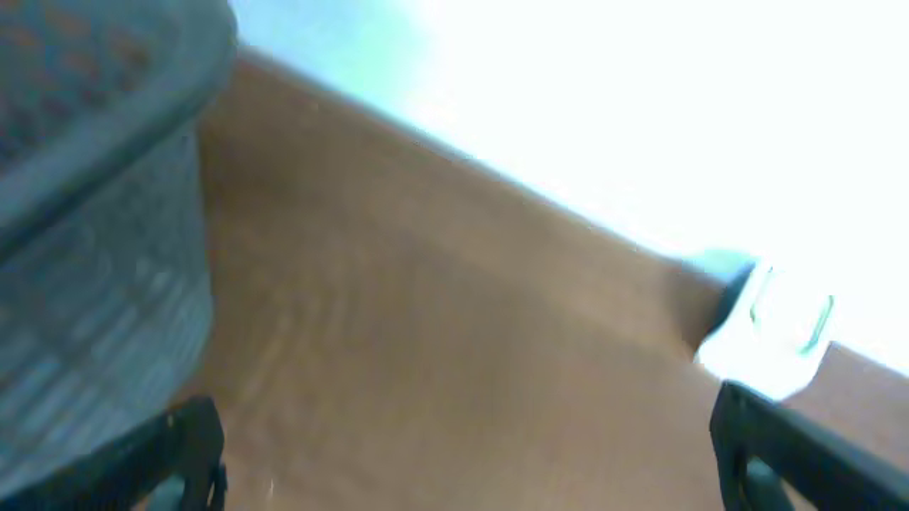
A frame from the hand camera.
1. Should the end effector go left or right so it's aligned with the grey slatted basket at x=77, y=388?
left
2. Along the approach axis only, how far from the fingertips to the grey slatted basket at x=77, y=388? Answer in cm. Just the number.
9.1
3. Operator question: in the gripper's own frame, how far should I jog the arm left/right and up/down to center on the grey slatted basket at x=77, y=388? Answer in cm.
left: 17.4 / down: 7.6
